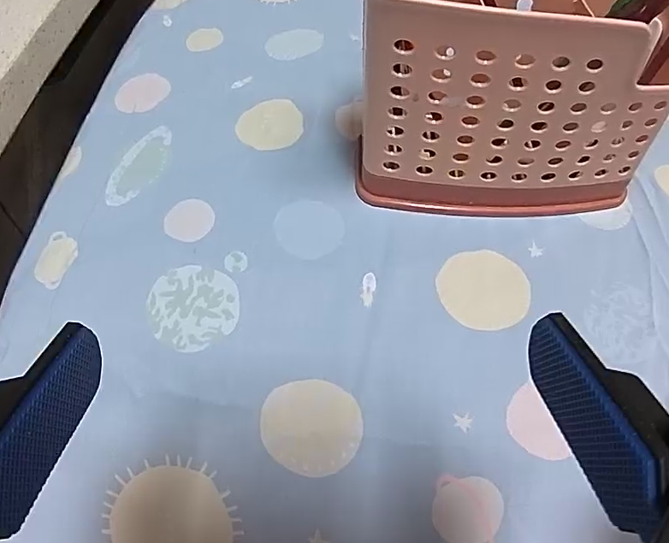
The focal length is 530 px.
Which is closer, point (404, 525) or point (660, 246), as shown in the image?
point (404, 525)

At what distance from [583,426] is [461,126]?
20.0 cm

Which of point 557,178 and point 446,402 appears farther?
point 557,178

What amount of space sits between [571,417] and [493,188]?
0.226 meters

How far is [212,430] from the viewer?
0.249m

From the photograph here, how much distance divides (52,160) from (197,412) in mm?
284

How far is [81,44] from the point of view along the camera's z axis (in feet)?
1.324

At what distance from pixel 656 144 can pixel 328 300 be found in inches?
10.82

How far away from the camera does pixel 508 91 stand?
0.759 feet

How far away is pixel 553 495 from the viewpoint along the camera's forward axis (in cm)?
22.9

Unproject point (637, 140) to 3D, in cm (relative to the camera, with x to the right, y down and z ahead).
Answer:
(18.1, -6.9, 26.7)

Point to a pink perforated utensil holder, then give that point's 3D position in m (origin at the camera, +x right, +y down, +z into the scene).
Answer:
(513, 109), at (0.090, -0.077, 0.242)

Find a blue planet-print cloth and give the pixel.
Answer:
(309, 297)

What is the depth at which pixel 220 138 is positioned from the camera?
34.2 centimetres

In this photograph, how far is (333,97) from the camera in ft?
1.183

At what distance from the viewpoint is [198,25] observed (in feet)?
1.363

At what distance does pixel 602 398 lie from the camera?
0.258 feet

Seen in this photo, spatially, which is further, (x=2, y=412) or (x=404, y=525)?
(x=404, y=525)

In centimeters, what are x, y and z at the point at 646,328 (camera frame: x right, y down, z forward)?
(18.1, 4.1, 26.9)
